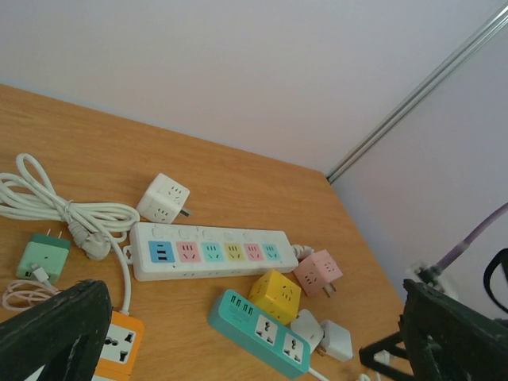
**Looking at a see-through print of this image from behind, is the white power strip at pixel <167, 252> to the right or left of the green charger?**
Left

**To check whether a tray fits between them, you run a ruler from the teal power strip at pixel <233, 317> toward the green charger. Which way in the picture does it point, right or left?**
Left

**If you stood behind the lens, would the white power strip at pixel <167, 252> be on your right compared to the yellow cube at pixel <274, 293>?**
No

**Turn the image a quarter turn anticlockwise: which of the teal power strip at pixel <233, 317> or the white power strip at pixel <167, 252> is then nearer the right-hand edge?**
The teal power strip

